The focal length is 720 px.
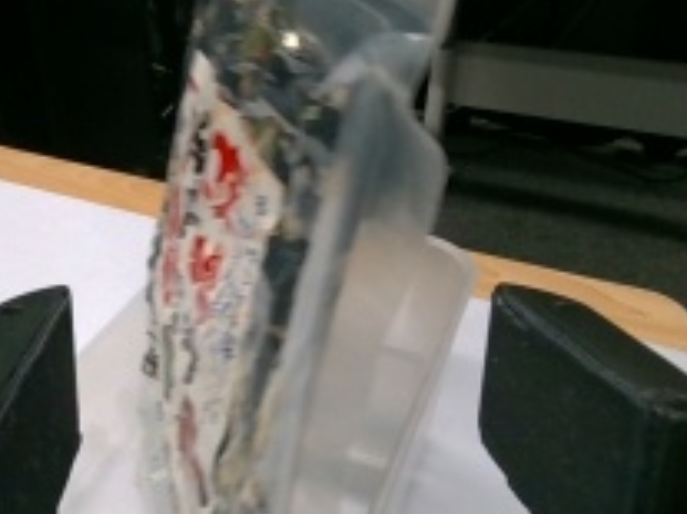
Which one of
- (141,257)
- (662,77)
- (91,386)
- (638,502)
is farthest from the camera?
(662,77)

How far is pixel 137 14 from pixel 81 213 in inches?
47.90

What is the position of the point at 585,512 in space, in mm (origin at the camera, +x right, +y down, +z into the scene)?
(26, 28, 82)

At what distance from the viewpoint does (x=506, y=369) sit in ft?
0.32

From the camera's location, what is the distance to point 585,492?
0.08 meters

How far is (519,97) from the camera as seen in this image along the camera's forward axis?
5.502ft

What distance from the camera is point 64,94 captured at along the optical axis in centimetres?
165.1

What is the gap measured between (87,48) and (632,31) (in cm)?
125.5

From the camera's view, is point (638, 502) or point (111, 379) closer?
point (638, 502)

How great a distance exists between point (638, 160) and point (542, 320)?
6.912 feet

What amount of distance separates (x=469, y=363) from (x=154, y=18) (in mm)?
1422

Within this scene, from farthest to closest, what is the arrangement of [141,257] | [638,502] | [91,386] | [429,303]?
[141,257] → [91,386] → [429,303] → [638,502]

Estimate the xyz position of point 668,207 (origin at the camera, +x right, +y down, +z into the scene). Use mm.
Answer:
(750, -114, 1855)

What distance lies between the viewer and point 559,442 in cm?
8.8

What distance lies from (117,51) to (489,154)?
1.01 meters

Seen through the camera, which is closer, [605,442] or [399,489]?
[605,442]

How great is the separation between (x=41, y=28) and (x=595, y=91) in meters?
1.21

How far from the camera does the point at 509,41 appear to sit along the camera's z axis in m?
1.81

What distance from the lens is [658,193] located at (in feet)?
6.28

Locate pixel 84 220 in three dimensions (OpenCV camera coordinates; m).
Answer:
(-0.175, -0.025, 0.468)

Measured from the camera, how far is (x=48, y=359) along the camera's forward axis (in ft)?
0.27

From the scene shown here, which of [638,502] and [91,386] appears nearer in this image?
[638,502]

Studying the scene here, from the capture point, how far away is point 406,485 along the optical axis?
321 mm
